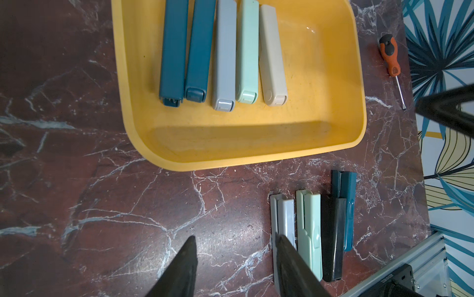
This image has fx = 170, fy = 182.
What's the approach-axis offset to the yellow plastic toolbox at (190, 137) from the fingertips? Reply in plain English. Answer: 150 millimeters from the fingertips.
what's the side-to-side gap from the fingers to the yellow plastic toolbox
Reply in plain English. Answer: Close to 64 millimeters to the left.
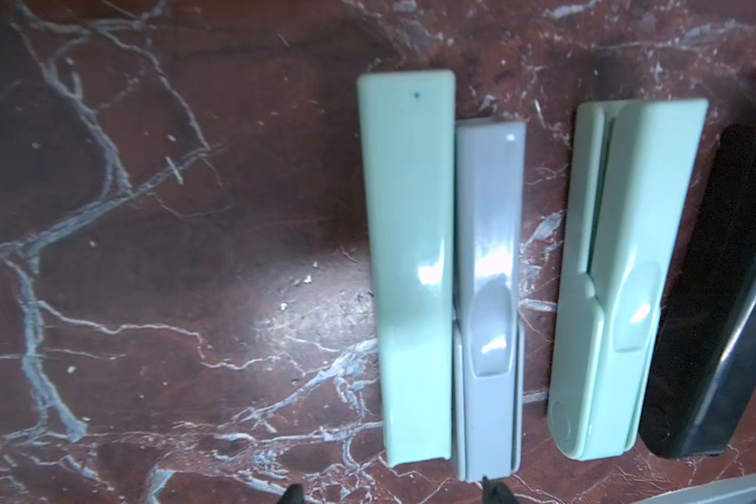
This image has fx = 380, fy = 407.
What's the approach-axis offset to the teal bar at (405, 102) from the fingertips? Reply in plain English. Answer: 53 millimeters from the fingertips.
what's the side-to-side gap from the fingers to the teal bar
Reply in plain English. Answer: Close to 3 millimeters to the right.
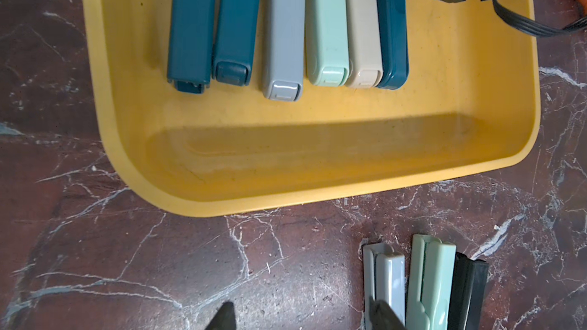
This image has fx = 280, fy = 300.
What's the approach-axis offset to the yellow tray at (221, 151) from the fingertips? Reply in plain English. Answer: 137 millimeters from the fingertips.
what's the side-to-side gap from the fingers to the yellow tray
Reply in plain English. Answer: Close to 64 millimeters to the left.
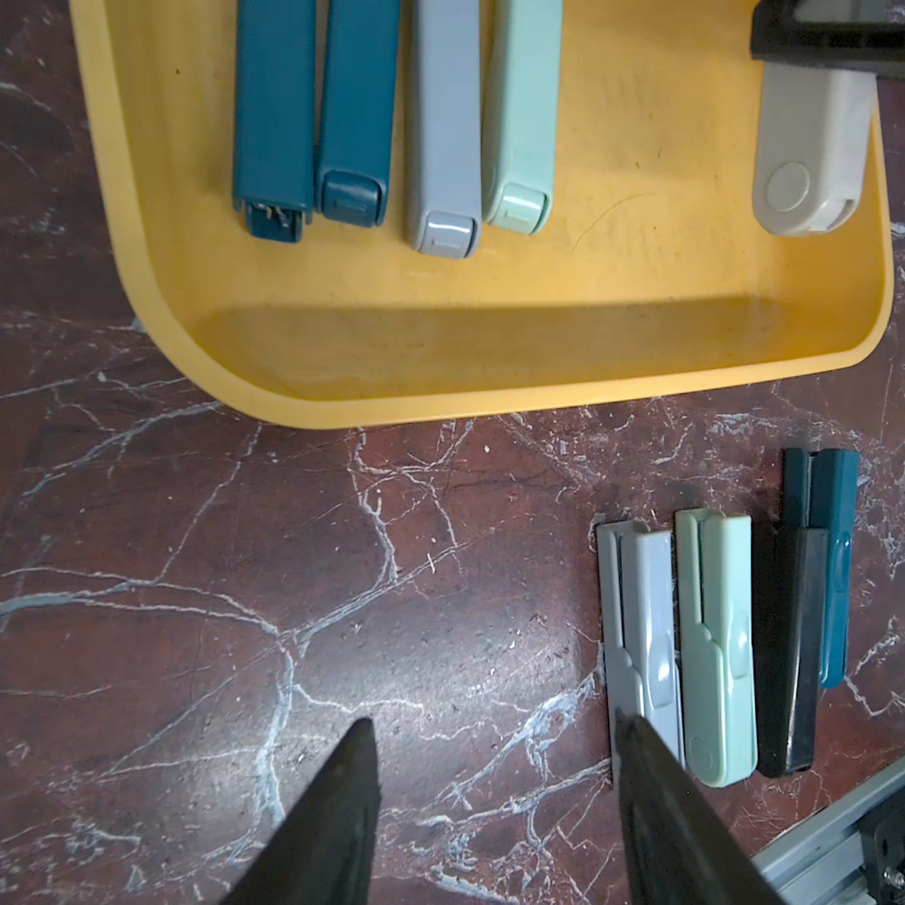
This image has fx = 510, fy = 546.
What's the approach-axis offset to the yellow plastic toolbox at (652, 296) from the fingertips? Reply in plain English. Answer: 238 millimeters from the fingertips.
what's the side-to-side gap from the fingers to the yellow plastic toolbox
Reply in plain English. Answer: Close to 91 millimeters to the right.
